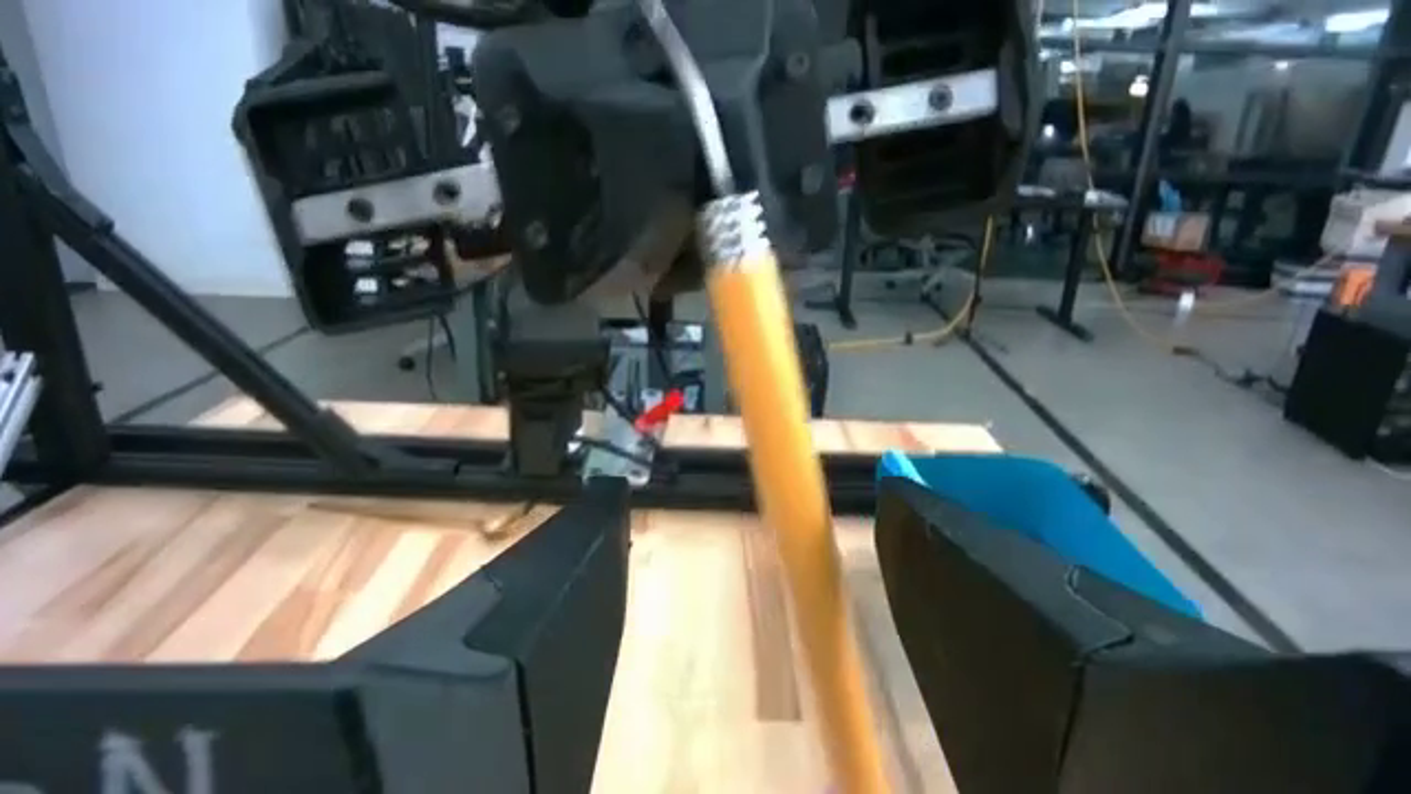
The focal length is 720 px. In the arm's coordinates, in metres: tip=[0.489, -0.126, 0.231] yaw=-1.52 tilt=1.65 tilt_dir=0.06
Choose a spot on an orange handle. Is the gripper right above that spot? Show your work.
Orange handle: at (770, 442)
Going straight down, the gripper lands at: (769, 511)
Offset right in the image ≈ -0.001 m
Offset up in the image ≈ -0.001 m
Image right, in the arm's axes = (cos(yaw), sin(yaw)) = (cos(-1.52), sin(-1.52)) = (0.051, -0.999)
Image up, in the arm's axes = (-sin(yaw), cos(yaw)) = (0.999, 0.051)
Move = offset right × image right + offset up × image up = -0.001 × (0.051, -0.999) + (-0.001) × (0.999, 0.051) = (-0.001, 0.001) m
Target = tip + move = (0.489, -0.126) + (-0.001, 0.001) = (0.488, -0.125) m
Distance to move = √((-0.001)² + 0.001²) = 0.001 m
Lined up (within 0.02 m)? 0.001 < 0.02, so yes
